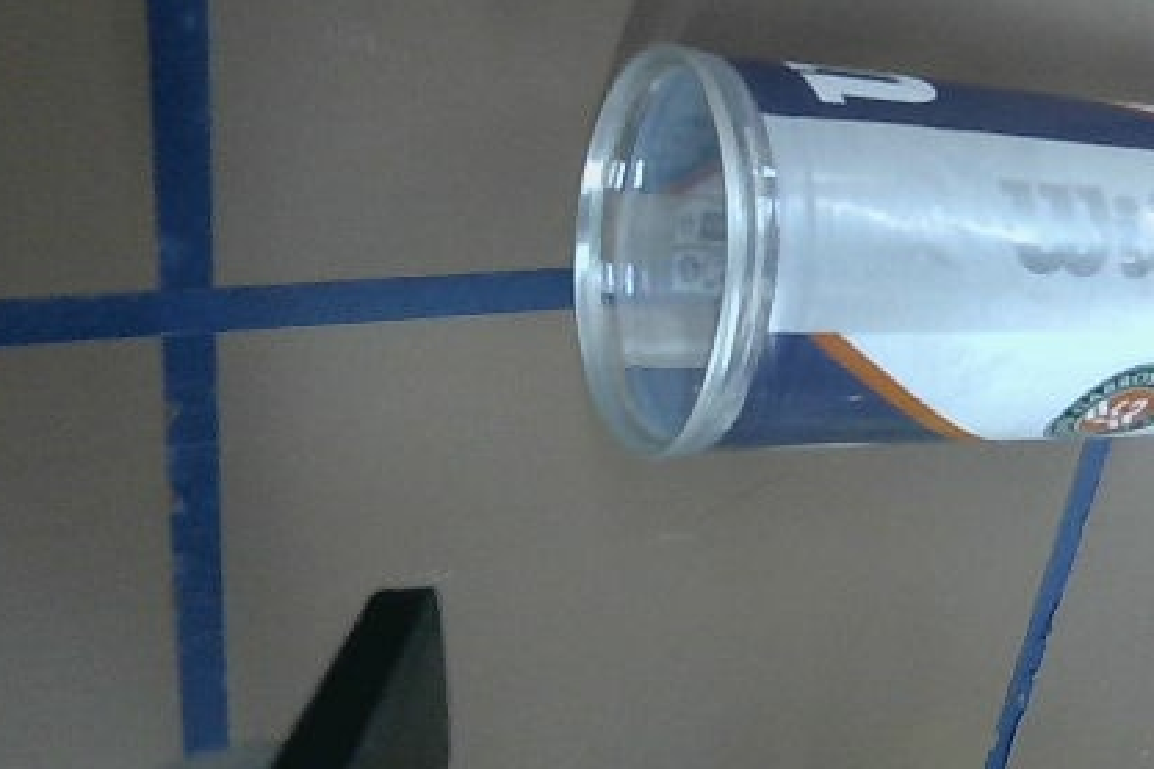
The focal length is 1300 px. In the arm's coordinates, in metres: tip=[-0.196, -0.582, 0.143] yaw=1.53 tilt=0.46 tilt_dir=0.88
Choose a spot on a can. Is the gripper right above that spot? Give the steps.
Can: pixel (1047, 291)
Spot straight below the gripper: (563, 211)
Offset right in the picture ≈ 0.073 m
Offset up in the picture ≈ -0.001 m
Picture right, in the arm's axes = (cos(yaw), sin(yaw)) = (cos(1.53), sin(1.53)) = (0.041, 0.999)
Picture up, in the arm's axes = (-sin(yaw), cos(yaw)) = (-0.999, 0.041)
Move = offset right × picture right + offset up × picture up = 0.073 × (0.041, 0.999) + (-0.001) × (-0.999, 0.041) = (0.004, 0.073) m
Goal = tip + move = (-0.196, -0.582) + (0.004, 0.073) = (-0.192, -0.509) m
Length of the move = √(0.004² + 0.073²) = 0.073 m
Lined up (within 0.02 m)? 0.073 ≥ 0.02, so no
